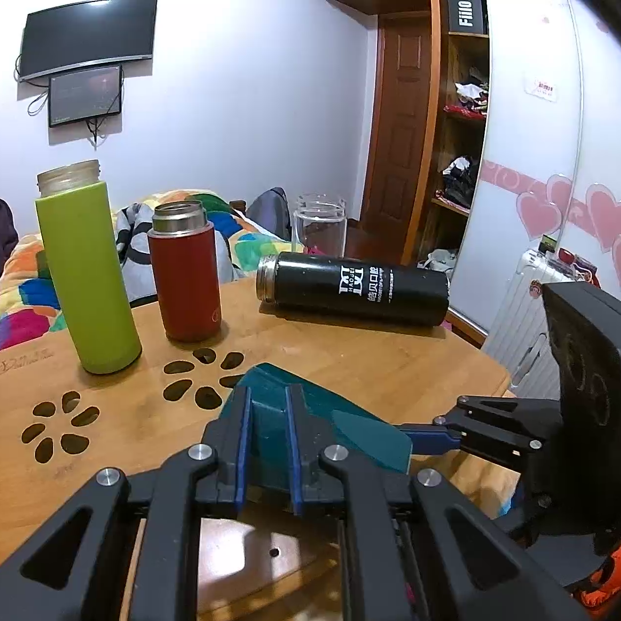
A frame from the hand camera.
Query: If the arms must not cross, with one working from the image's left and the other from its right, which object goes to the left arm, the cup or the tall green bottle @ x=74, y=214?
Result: the tall green bottle
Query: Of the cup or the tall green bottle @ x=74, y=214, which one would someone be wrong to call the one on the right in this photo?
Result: the tall green bottle
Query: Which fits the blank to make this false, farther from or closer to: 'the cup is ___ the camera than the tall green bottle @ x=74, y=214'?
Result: closer to
